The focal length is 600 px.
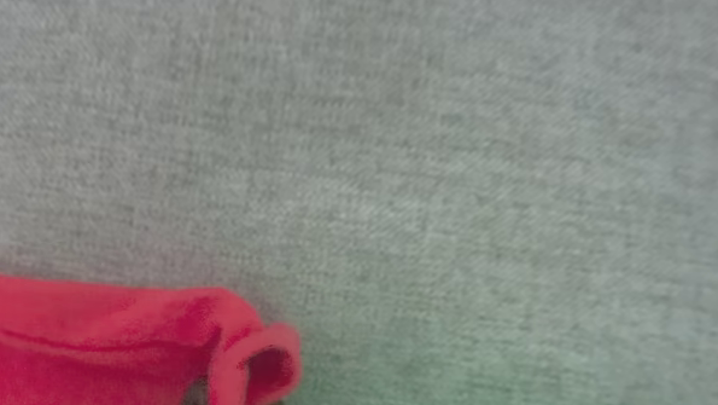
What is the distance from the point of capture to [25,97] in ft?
0.322

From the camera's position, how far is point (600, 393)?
0.344 ft

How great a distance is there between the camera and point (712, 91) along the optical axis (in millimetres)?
120

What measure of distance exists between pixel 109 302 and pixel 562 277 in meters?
0.074

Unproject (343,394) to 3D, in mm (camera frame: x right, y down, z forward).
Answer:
(-2, 32, 97)

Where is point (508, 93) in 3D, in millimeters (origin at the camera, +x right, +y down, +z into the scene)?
(24, -18, 113)

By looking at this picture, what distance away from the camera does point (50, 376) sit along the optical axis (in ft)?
0.270

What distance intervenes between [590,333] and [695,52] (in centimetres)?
5.3

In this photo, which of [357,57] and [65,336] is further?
[357,57]

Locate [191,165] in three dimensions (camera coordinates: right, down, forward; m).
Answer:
(-0.028, -0.007, 0.100)

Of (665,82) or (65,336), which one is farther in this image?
(665,82)

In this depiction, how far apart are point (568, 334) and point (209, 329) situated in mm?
59

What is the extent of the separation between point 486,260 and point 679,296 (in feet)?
0.106

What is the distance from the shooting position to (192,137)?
0.101 m

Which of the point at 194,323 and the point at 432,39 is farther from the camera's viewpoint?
the point at 432,39

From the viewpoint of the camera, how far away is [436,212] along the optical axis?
10.6 cm

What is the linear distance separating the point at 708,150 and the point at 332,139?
6.4cm

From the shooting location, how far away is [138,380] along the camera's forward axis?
3.34 inches

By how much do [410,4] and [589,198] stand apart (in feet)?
0.148

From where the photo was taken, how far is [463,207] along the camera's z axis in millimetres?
107

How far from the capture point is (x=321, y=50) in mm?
109
